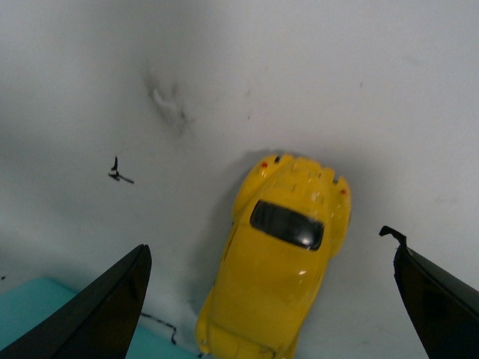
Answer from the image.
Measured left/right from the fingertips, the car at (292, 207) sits 10 mm to the right.
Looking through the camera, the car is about 106 mm away.
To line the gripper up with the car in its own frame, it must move 9 mm up.
